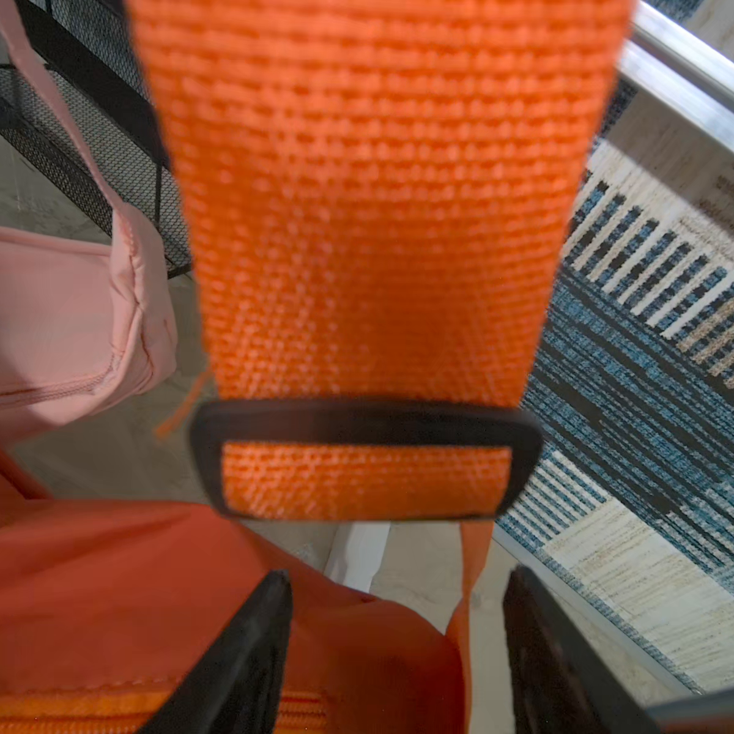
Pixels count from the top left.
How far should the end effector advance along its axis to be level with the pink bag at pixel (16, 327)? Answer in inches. 5.3 inches
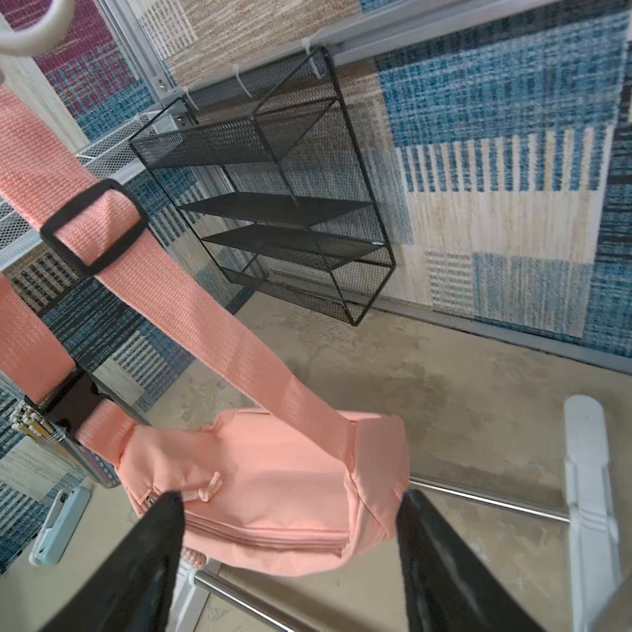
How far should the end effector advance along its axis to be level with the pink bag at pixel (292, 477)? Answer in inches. 6.7 inches
